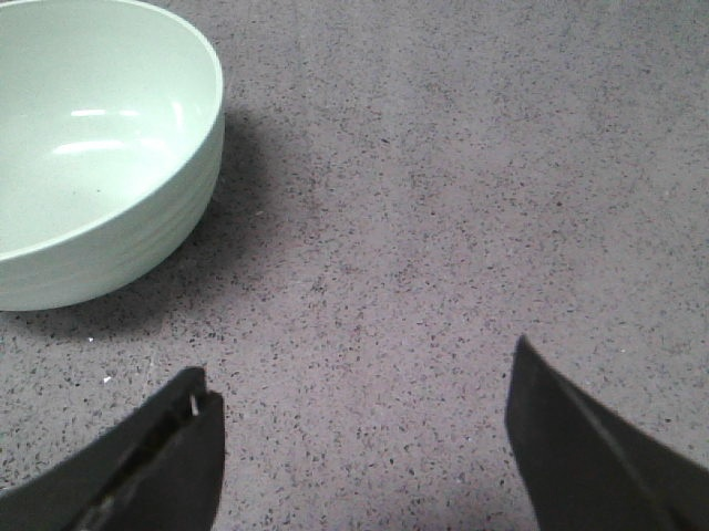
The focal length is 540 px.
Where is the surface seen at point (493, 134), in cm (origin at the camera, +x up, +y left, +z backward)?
(8.6, -10.3, -39.6)

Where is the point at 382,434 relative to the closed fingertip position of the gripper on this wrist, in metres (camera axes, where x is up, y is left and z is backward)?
(-0.057, -0.012, -0.150)

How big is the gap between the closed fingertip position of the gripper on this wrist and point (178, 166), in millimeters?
159

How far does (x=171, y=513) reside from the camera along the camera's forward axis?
0.294 ft

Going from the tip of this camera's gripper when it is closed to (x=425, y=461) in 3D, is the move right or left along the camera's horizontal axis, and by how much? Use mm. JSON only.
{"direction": "right", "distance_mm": 32}

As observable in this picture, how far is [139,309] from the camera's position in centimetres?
30.7

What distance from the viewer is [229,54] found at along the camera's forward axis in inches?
17.82

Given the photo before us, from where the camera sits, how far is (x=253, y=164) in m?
0.376

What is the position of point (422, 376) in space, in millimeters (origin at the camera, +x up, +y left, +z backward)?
(-65, -37, -284)

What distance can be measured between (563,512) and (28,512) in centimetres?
7.8

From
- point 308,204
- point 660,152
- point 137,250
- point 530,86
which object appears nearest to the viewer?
point 137,250

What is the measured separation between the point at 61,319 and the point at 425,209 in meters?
0.224

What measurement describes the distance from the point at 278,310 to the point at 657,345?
20.7cm

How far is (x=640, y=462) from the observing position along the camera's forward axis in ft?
0.243

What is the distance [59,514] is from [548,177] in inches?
14.10

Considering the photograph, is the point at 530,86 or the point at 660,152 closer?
the point at 660,152

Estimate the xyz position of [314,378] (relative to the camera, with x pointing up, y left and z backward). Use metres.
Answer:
(-0.066, 0.019, -0.284)

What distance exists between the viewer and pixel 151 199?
23.0cm

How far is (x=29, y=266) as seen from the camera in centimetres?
21.7

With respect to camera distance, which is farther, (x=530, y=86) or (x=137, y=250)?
(x=530, y=86)

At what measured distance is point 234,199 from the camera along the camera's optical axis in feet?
1.168

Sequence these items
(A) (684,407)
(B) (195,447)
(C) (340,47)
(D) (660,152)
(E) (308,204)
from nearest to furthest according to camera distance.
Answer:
(B) (195,447) → (A) (684,407) → (E) (308,204) → (D) (660,152) → (C) (340,47)

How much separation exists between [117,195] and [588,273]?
0.292 meters

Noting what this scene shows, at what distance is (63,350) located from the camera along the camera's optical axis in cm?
29.3

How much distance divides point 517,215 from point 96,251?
246 mm

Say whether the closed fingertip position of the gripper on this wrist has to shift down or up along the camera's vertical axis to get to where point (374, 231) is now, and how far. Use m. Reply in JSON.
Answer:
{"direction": "up", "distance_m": 0.045}
